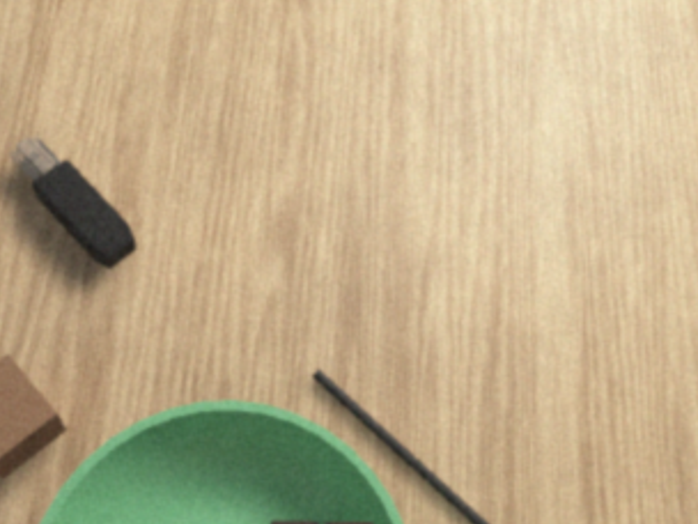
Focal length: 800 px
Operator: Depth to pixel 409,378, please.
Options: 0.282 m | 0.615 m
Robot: 0.282 m
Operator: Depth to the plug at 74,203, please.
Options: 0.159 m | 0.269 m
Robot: 0.269 m
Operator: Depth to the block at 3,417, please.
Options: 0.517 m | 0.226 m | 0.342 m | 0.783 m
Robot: 0.226 m
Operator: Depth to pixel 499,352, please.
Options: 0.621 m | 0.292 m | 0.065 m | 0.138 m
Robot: 0.292 m
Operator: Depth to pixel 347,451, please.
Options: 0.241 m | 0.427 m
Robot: 0.241 m
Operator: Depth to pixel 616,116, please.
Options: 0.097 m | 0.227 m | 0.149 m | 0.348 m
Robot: 0.348 m
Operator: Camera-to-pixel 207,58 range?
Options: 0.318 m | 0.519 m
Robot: 0.318 m
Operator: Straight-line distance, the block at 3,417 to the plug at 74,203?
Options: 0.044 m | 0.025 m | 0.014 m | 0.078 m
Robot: 0.078 m
